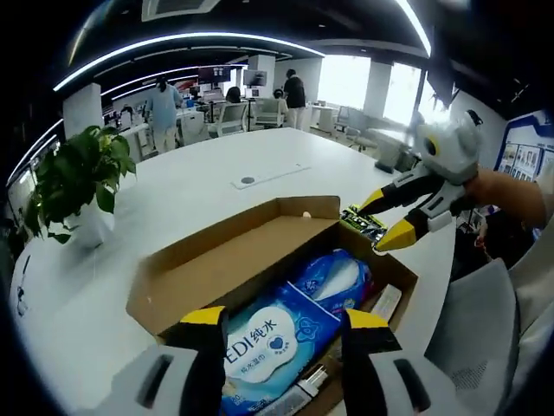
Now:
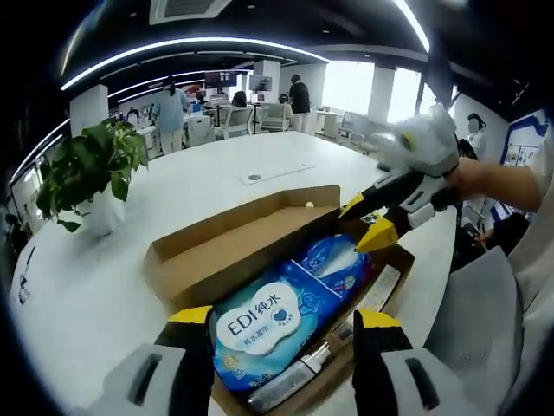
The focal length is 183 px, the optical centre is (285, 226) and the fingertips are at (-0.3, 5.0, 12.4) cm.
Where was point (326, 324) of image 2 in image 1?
[323, 349]
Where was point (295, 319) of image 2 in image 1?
[291, 347]
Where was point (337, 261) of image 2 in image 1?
[336, 281]
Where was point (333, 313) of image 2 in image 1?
[331, 337]
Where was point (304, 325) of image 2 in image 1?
[301, 353]
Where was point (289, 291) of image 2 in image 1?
[285, 316]
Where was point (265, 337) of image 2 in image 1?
[261, 365]
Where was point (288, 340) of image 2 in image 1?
[285, 367]
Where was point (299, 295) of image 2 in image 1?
[296, 319]
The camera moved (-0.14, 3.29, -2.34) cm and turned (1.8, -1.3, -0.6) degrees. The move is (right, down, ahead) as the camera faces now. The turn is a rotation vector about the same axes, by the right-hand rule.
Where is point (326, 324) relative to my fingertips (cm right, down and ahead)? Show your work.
Match in image 1: (323, 349)
Lens distortion: too large to triangulate
Depth ≈ 20.0 cm
Right of the camera ≈ 5.1 cm
Down from the camera ≈ 12.2 cm
Offset = (right, down, depth) - fingertips = (5.1, 12.2, 20.0) - (-0.3, 5.0, 12.4) = (5.4, 7.2, 7.6) cm
Between the fingers? no
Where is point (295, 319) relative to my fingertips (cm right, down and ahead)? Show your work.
Match in image 1: (291, 347)
Lens distortion: too large to triangulate
Depth ≈ 19.0 cm
Right of the camera ≈ 1.1 cm
Down from the camera ≈ 10.6 cm
Offset = (right, down, depth) - fingertips = (1.1, 10.6, 19.0) - (-0.3, 5.0, 12.4) = (1.4, 5.6, 6.6) cm
Between the fingers? no
